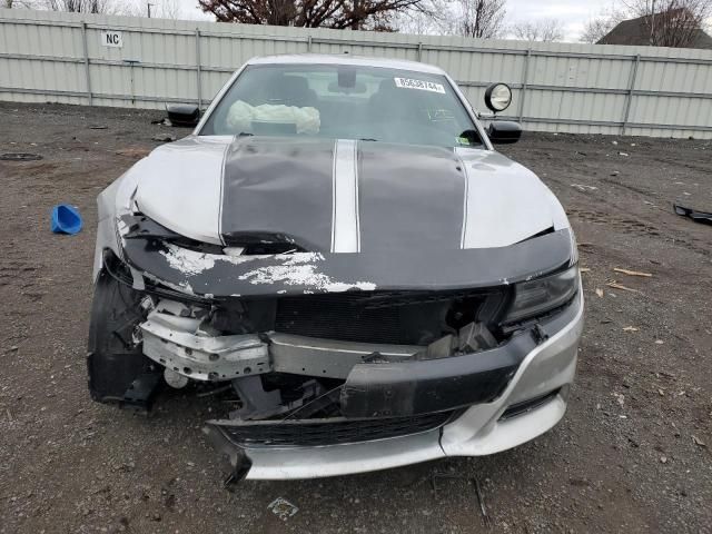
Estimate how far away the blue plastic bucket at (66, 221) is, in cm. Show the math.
Opposite edges: (51, 219), (82, 219)
True size ≈ 27.6 cm
Size in the image = 82 − 51 = 31 px
Focal length ≈ 530 px
Distance from the camera = focal length × true size ÷ size in the image = 530 × 27.6 ÷ 31 = 471.9 cm
